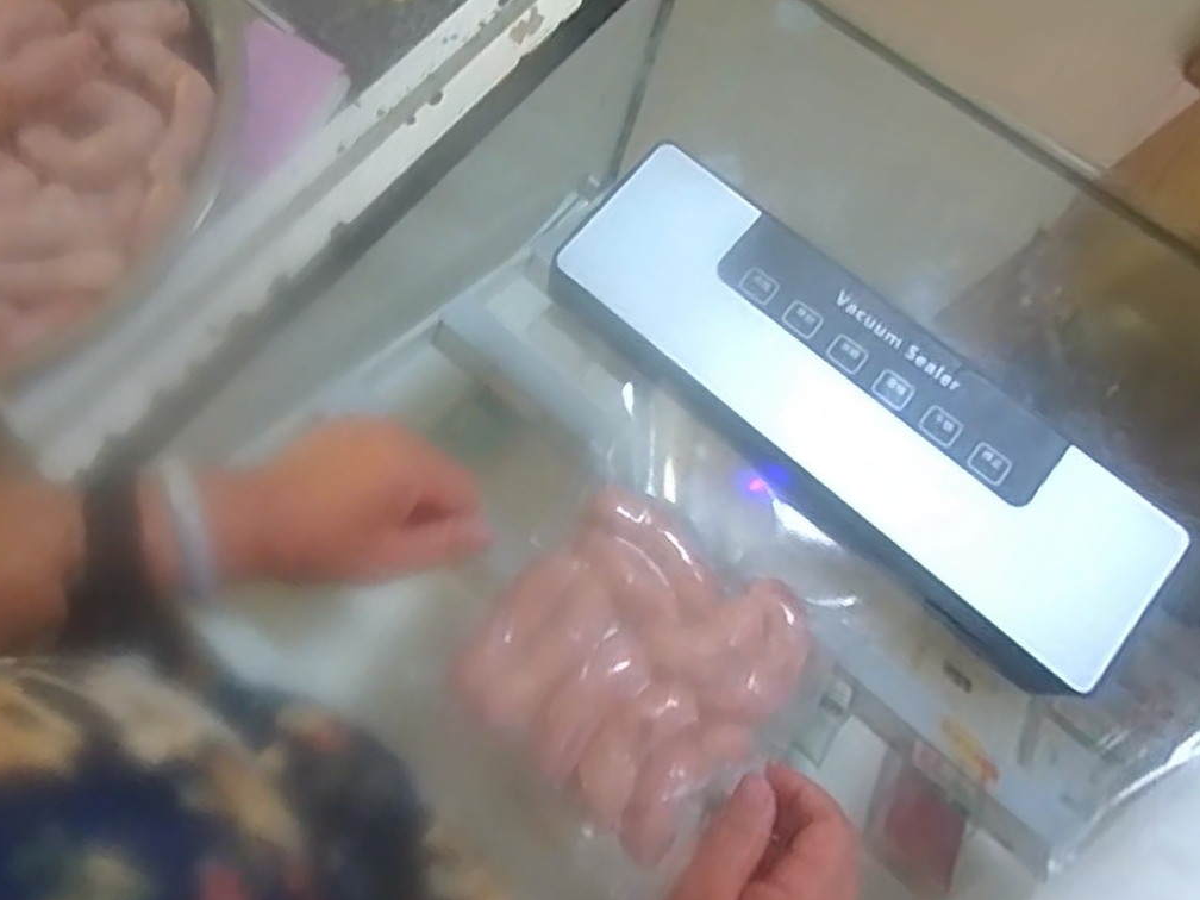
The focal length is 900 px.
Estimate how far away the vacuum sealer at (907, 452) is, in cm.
50.1
